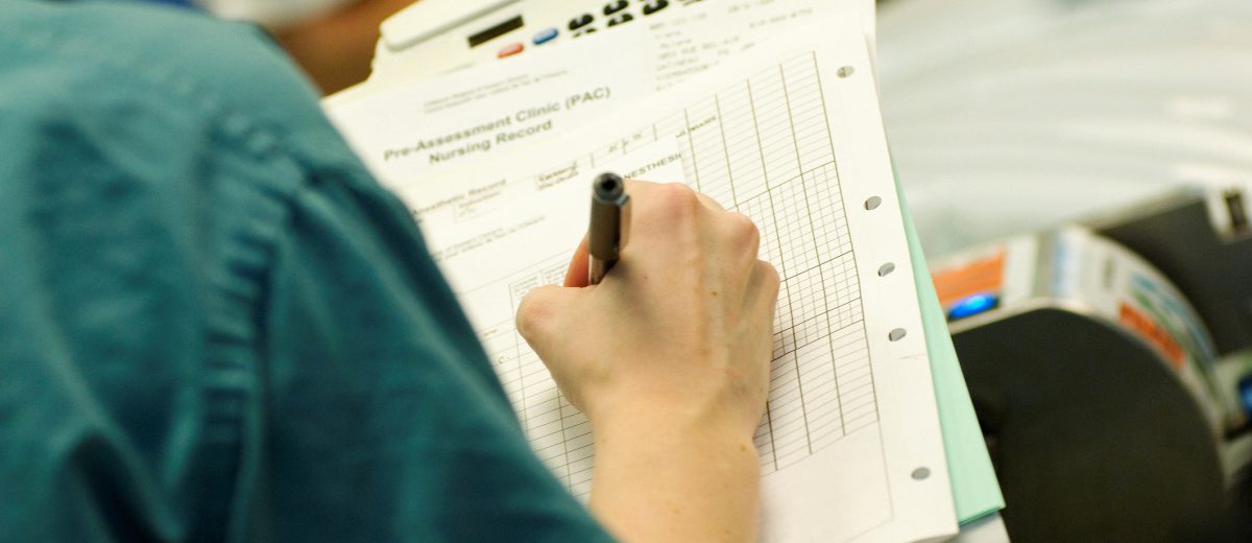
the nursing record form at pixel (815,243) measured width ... 0.241 metres
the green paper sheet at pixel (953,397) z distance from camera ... 0.637 metres
